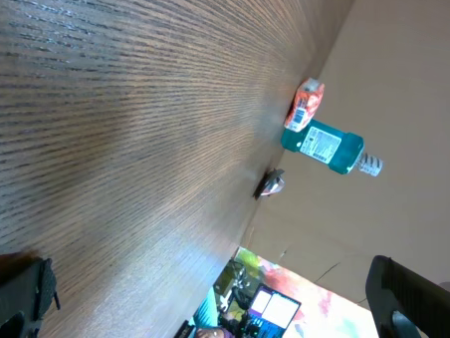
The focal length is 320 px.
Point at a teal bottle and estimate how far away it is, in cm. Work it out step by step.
Pixel: (333, 147)
Edges: (326, 163), (341, 132)
Size in the image = sqrt((341 - 326)^2 + (163 - 132)^2) = 34 px
Actual size: about 5.9 cm
Distance from the camera = focal length * actual size / size in the image = 320 * 5.9 / 34 = 55.5 cm
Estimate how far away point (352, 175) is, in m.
0.74
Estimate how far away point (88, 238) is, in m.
0.12
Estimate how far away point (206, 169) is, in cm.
22.3
